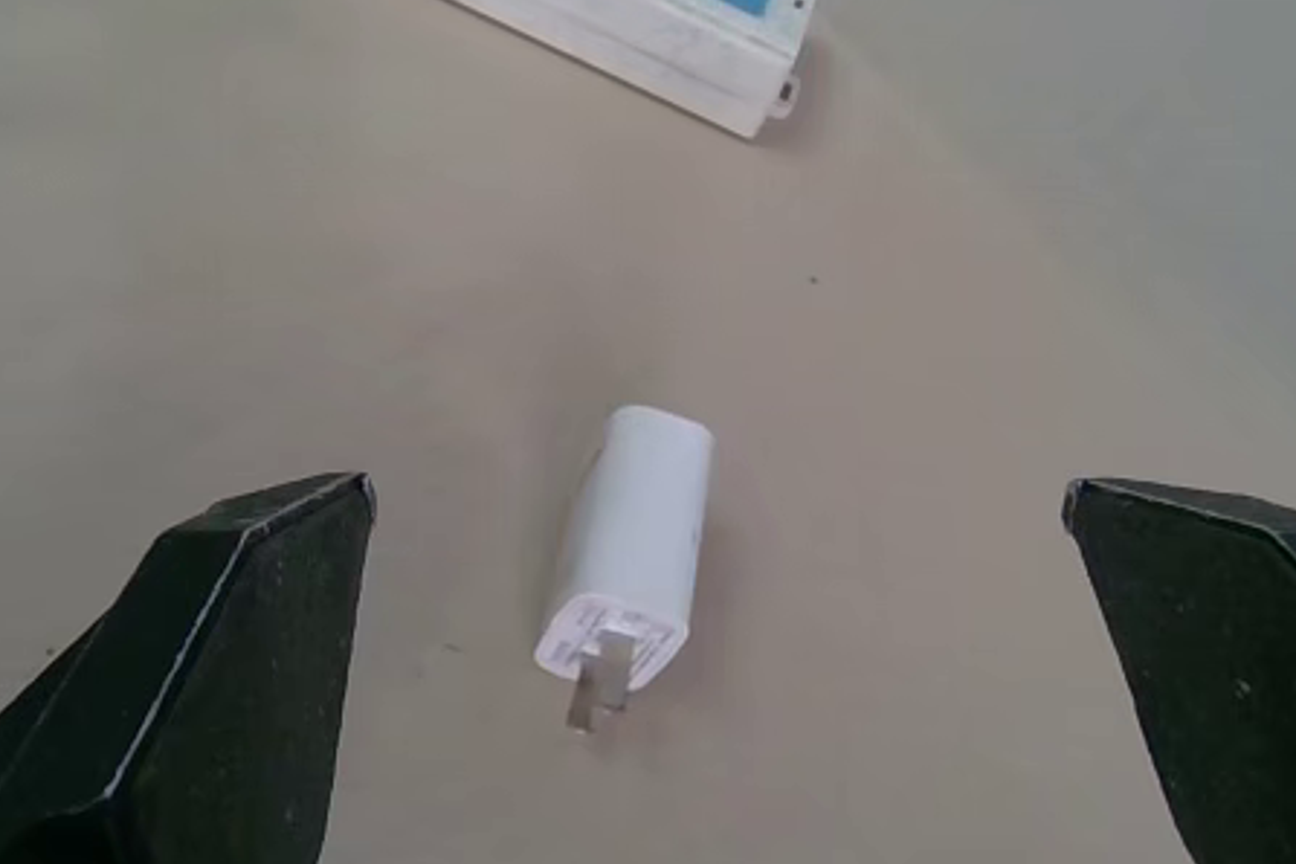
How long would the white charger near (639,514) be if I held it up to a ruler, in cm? 6.6
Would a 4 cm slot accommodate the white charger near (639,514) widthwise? Yes
